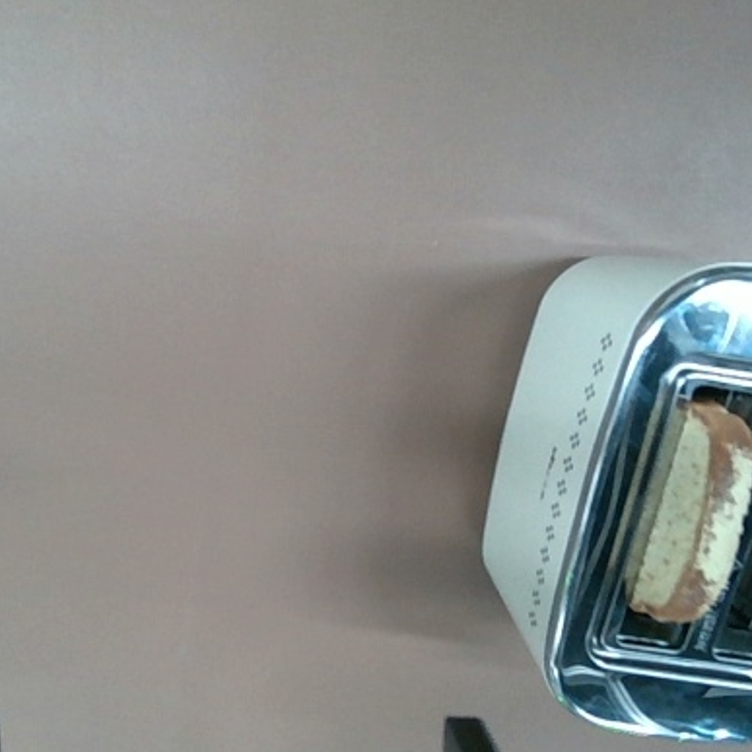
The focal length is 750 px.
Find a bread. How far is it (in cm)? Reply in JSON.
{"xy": [690, 508], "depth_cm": 35.2}
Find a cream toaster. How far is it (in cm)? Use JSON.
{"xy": [566, 475], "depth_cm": 40.0}
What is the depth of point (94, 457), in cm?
55.4
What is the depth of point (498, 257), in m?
0.505
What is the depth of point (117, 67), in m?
0.480
